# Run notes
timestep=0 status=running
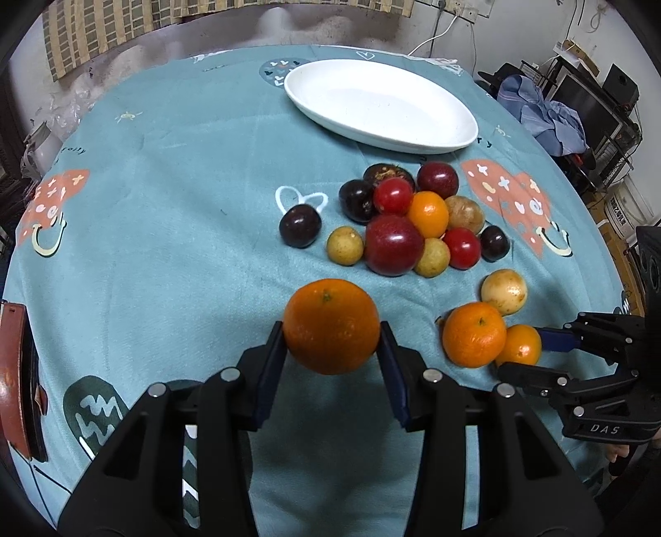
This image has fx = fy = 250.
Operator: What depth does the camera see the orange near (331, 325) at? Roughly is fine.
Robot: 4 inches
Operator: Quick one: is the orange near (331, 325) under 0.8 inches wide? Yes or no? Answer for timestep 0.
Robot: no
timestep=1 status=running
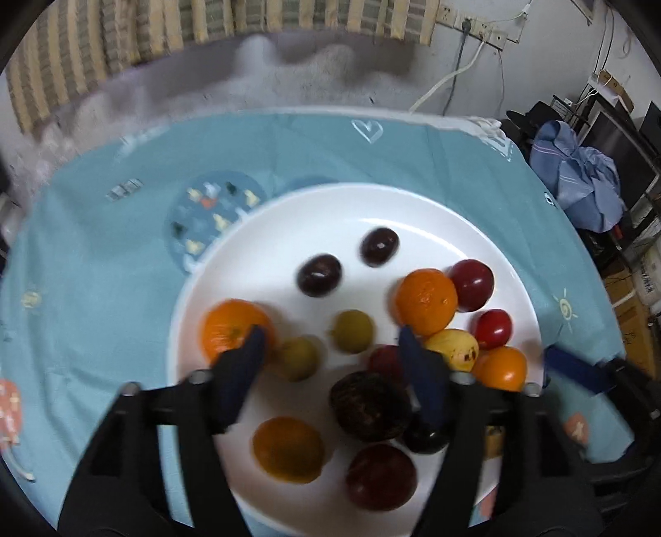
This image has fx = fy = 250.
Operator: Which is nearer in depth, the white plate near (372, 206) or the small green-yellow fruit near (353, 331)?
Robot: the small green-yellow fruit
